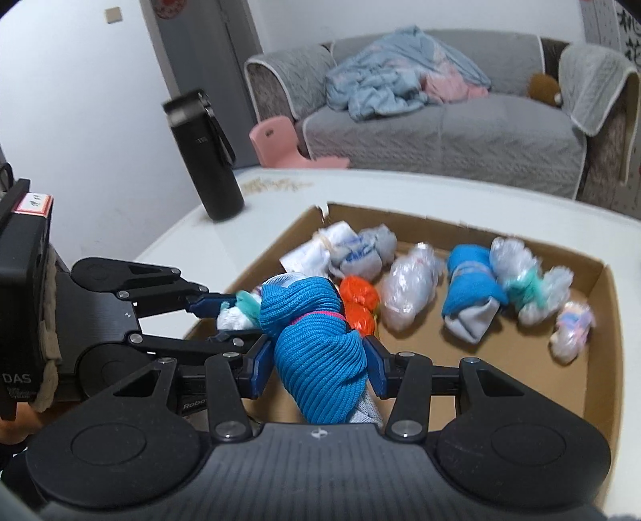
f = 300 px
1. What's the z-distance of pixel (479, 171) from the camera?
0.913 meters.
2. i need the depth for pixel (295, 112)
1.160 meters.
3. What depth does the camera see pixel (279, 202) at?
0.471 meters.
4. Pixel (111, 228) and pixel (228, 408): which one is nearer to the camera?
Pixel (228, 408).
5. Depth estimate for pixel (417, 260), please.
0.240 meters.
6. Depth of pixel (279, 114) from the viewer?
1.185 meters.
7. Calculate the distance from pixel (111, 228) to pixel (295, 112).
0.939 meters.
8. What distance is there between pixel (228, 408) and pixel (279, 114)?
1.350 meters.
